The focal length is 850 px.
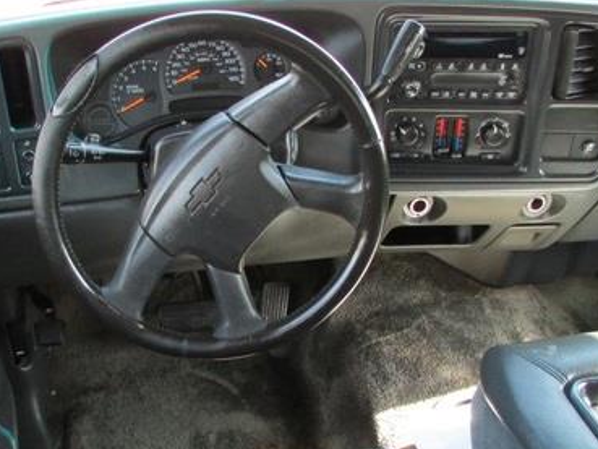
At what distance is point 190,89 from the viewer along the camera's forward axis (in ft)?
5.33

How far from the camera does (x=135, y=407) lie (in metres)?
2.20

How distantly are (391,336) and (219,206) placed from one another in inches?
41.5

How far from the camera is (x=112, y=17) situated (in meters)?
1.57

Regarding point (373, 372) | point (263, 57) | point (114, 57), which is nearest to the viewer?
point (114, 57)

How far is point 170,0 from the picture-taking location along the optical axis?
1615 millimetres

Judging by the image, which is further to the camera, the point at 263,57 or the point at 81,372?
the point at 81,372

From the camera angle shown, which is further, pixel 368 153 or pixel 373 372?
pixel 373 372

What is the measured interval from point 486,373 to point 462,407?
1.49 feet

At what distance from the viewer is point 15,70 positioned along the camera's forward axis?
5.27 ft

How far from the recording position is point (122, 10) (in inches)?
62.0

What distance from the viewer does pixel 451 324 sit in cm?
230

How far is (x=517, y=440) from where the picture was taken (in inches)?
44.1

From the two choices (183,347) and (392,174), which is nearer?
(183,347)

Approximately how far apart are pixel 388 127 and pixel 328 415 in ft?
2.57

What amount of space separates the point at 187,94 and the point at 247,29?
0.46 meters

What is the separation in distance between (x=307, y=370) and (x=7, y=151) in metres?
1.02

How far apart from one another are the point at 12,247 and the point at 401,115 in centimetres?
85

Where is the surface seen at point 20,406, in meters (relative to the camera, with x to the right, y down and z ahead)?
(-0.67, 0.44, 1.99)

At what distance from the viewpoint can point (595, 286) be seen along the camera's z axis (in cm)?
253

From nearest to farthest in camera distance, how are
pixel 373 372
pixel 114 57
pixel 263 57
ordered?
1. pixel 114 57
2. pixel 263 57
3. pixel 373 372

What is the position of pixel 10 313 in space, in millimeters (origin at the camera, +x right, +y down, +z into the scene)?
(-690, 213, 1988)

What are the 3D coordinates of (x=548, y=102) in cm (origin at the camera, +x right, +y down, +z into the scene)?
(51, -25, 180)
